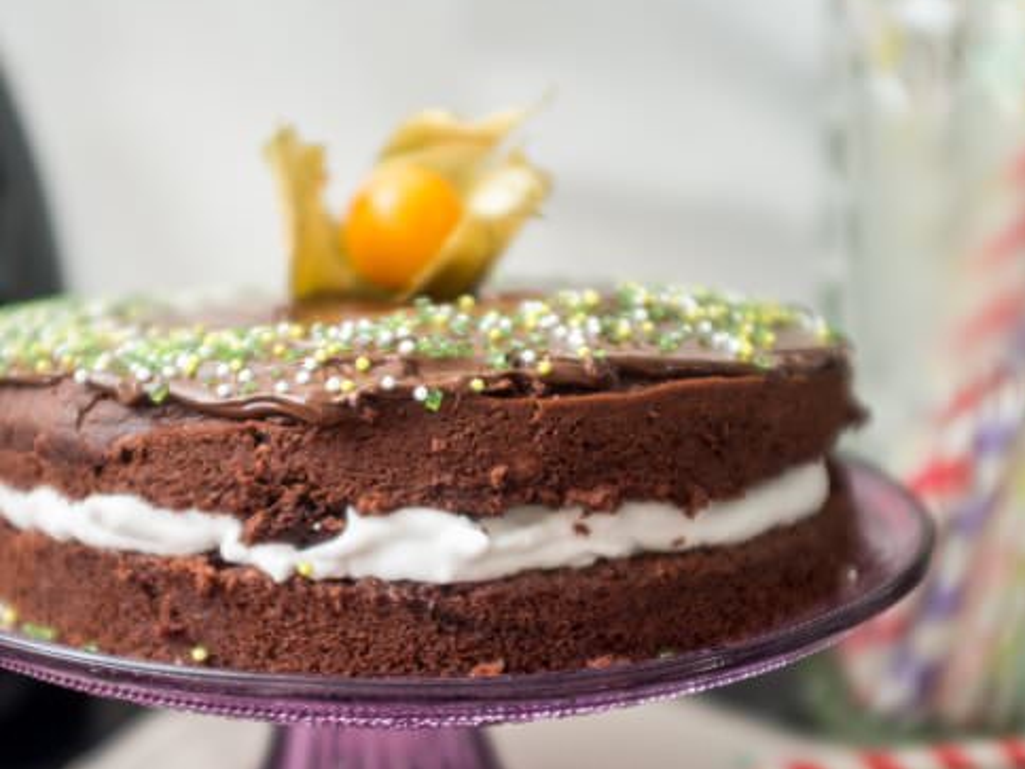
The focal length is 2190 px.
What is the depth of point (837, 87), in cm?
48.3
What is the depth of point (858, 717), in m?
0.499
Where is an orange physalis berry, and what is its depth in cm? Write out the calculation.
Location: (399, 223)
Edge pixels: (363, 276), (433, 172)
Apparent size = sqrt((433 - 363)^2 + (276 - 172)^2) = 125 px
Real size: about 2.2 cm
Distance from the camera = focal length * real size / apparent size = 2190 * 2.2 / 125 = 38.5 cm
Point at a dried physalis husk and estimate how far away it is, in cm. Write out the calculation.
Location: (433, 151)
Edge pixels: (286, 231), (547, 176)
Apparent size = sqrt((547 - 286)^2 + (231 - 176)^2) = 267 px
Real size: about 4.8 cm
Distance from the camera = focal length * real size / apparent size = 2190 * 4.8 / 267 = 39.4 cm
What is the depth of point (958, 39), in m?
0.455
